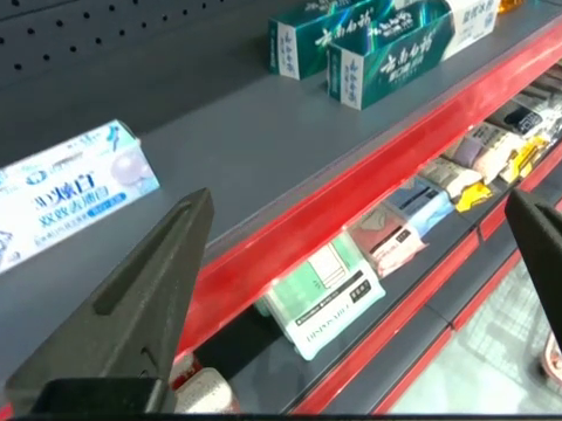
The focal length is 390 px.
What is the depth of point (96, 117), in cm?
34.3
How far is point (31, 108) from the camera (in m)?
0.359
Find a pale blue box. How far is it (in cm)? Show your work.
Location: (53, 200)
Edge pixels: (18, 162), (61, 240)
Apparent span = sqrt((61 - 18)^2 + (240 - 162)^2) = 89 px
Real span: about 5.2 cm
Depth = focal length * real span / apparent span = 390 * 5.2 / 89 = 22.8 cm
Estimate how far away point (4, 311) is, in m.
0.217
